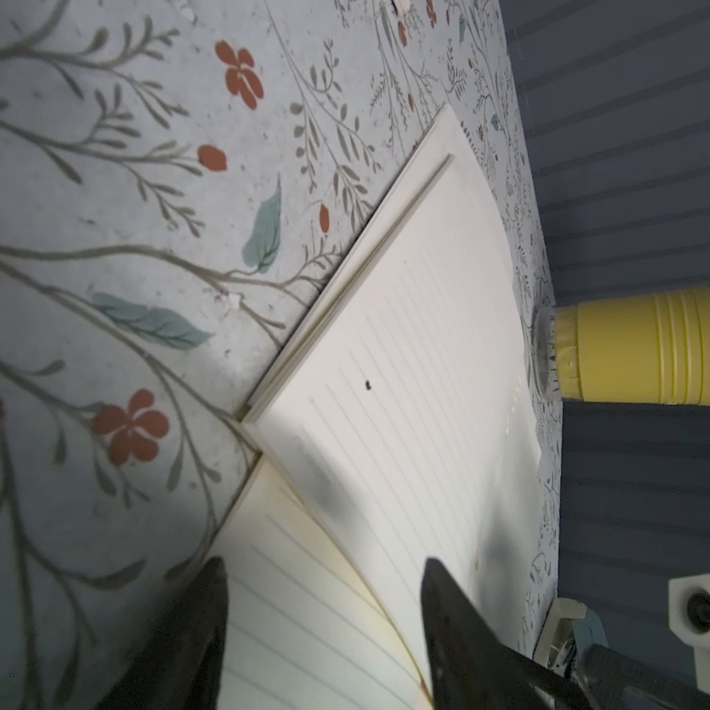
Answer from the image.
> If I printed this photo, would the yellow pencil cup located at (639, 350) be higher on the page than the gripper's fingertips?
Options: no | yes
yes
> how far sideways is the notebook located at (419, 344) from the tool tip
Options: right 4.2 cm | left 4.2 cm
right 4.2 cm
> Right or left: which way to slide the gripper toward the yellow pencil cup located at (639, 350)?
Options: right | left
right
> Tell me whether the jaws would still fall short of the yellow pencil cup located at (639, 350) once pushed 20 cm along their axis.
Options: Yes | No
Yes
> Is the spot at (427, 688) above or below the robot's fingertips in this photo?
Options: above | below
below
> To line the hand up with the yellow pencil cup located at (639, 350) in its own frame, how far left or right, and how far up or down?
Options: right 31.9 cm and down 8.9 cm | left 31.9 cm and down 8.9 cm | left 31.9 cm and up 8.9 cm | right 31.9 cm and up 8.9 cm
right 31.9 cm and down 8.9 cm
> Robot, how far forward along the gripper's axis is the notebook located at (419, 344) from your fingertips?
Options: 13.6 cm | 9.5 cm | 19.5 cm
9.5 cm
